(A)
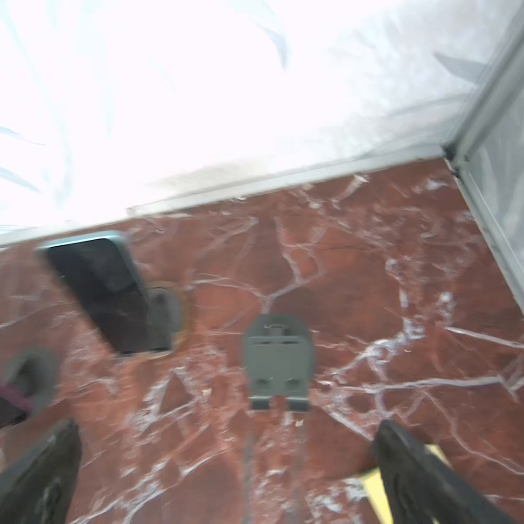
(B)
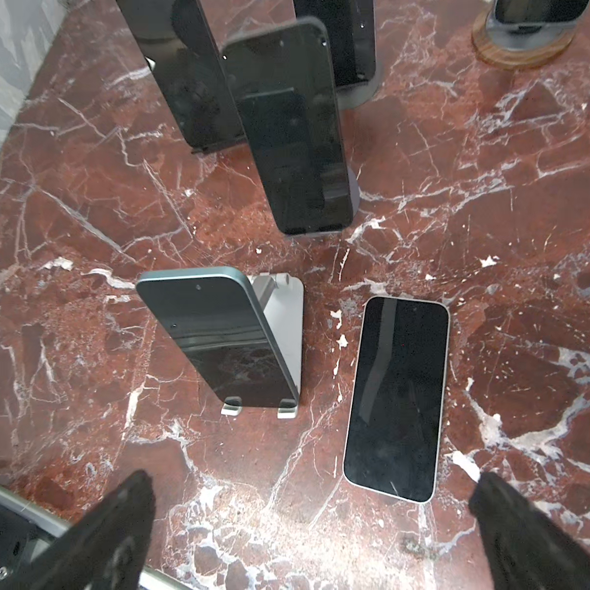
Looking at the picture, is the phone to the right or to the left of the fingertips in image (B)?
Right.
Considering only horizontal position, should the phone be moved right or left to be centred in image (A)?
Right.
